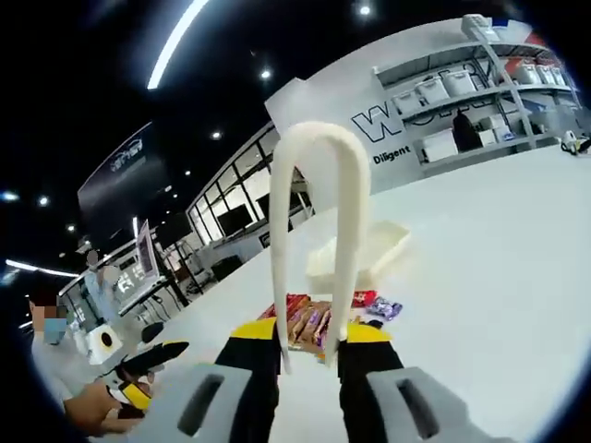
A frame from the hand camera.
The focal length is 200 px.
**Question:** Of point <334, 66> and point <379, 239>, which is a longer way from the camera?
**Answer:** point <334, 66>

**Question:** Distance of point <322, 341> relative to point <334, 66>? I need it in centimeters. Leave out the unit.
**Answer:** 364.0

**Question:** Give me the range from the camera to point <322, 341>. I need it in centimeters. Leave out the unit.
**Answer:** 20.1

